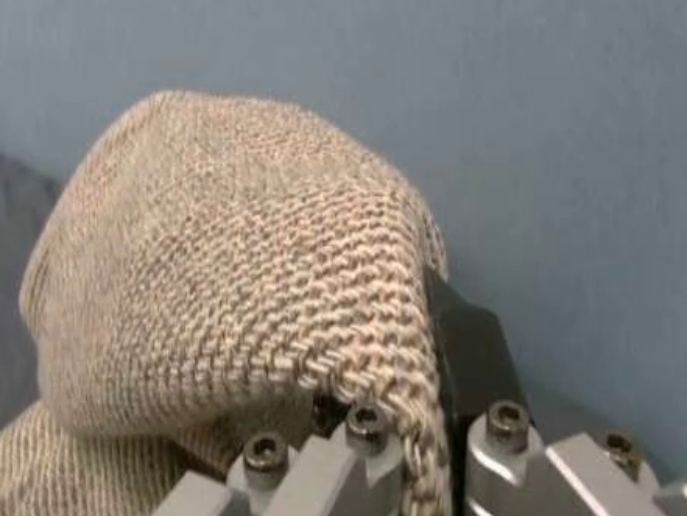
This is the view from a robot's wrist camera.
Compute the depth of pixel (88, 63) in camera coordinates. (Unit: mm) Just the number. 548
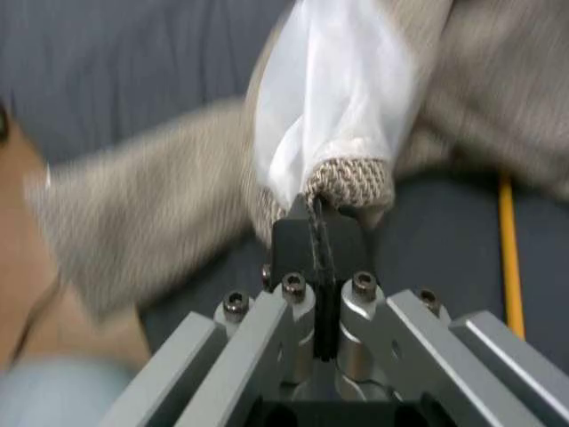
Compute the depth of the beige knit garment at (350, 182) in camera coordinates. (Unit: mm) Just the number. 141
